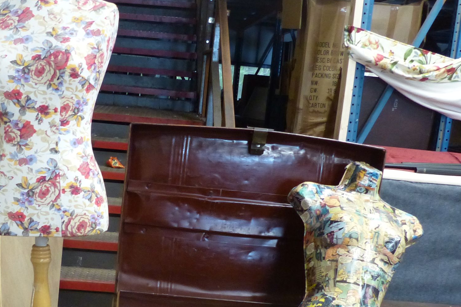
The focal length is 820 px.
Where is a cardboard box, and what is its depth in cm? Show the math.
Location: (328, 51)
Endpoints: (287, 129), (376, 5)
Size in the image = sqrt((376 - 287)^2 + (129 - 5)^2) = 153 px
Actual size: about 77.1 cm
Distance = focal length * actual size / size in the image = 820 * 77.1 / 153 = 413.2 cm
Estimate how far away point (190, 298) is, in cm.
217.4
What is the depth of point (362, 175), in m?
2.05
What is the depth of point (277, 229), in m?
2.18
